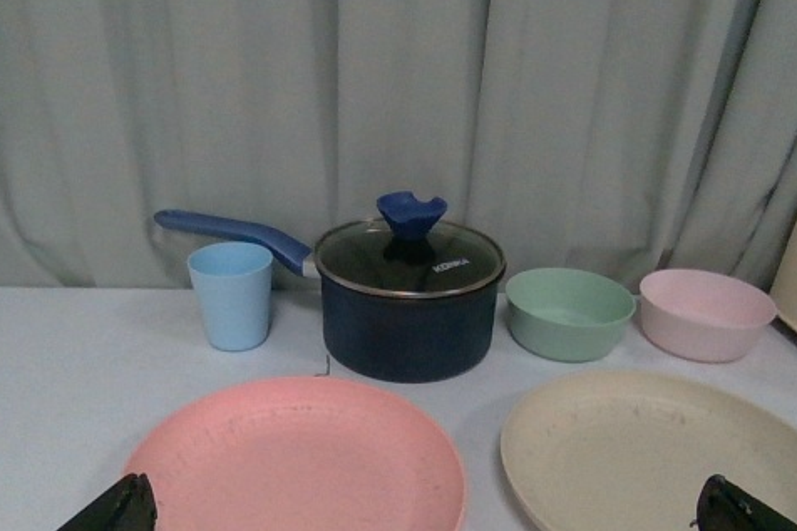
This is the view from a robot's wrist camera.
Prompt: Give the 3D distance separating the green bowl near (570, 297) and the pink bowl near (717, 304). Report lengths in cm.
Response: 14.8 cm

Prompt: Checking: how far is the beige plate near (610, 454) from my camera right now? Report lengths in cm.
Response: 48.9 cm

Prompt: For a two-finger grasp, how wide is the green bowl near (570, 297)? Report lengths in cm.
Response: 11.1 cm

Prompt: Given the pink plate near (312, 493) and the pink bowl near (717, 304), return the one closer to the camera.
Response: the pink plate

Prompt: what is distance of the green bowl near (570, 297) to the camera
Report lengths in cm.
Response: 67.3 cm

